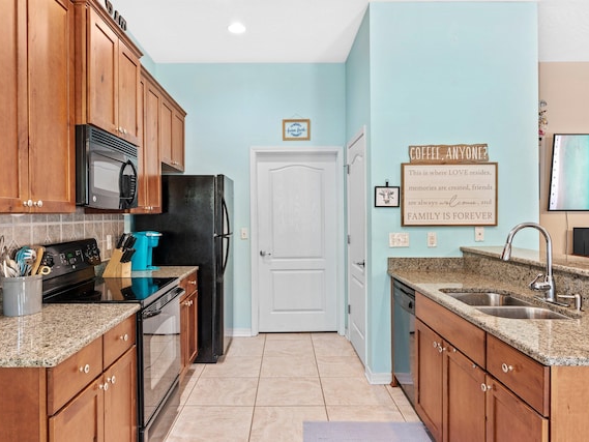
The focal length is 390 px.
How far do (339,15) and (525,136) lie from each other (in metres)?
1.75

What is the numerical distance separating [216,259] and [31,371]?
215cm

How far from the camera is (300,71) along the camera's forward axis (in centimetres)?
412

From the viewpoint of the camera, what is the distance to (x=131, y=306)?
6.20 feet

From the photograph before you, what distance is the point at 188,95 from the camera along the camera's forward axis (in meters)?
4.08

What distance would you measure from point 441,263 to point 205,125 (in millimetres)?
2693

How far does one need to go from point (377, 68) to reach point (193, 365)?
2892mm

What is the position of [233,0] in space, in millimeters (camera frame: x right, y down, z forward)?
(-463, -1668, 2909)

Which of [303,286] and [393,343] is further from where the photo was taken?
[303,286]

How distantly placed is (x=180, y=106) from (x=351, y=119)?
5.86 ft

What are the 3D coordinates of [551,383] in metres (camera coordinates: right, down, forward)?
(0.79, 0.50, 1.21)

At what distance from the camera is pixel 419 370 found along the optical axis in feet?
7.89

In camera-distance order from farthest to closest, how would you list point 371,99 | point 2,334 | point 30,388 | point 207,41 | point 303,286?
point 303,286
point 207,41
point 371,99
point 2,334
point 30,388

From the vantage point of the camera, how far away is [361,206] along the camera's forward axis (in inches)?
133

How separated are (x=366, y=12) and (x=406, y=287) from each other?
7.01ft

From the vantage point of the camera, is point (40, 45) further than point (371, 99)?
No

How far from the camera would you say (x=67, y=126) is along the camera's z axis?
1800mm

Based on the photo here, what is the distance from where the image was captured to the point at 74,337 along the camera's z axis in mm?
1394

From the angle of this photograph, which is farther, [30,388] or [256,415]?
[256,415]

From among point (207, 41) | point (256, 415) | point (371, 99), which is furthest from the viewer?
point (207, 41)

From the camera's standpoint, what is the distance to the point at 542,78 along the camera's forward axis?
3.77 meters

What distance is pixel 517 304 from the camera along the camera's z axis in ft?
6.95

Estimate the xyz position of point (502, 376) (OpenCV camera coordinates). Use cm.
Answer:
(78, 58, 146)
